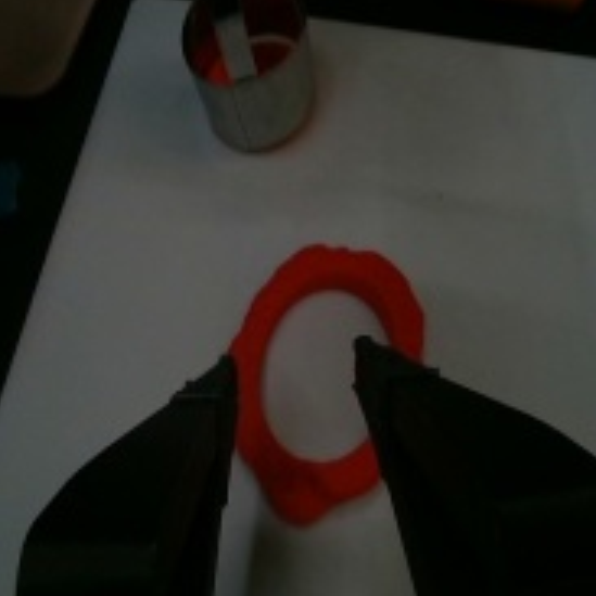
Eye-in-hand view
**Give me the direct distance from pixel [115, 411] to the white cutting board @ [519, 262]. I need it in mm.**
It's about 163 mm.

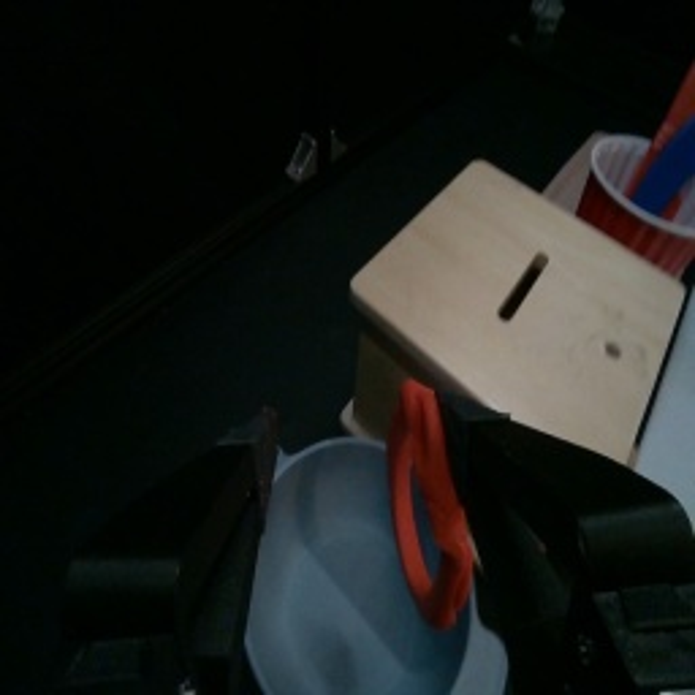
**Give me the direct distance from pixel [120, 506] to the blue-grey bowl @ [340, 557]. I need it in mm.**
It's about 167 mm.

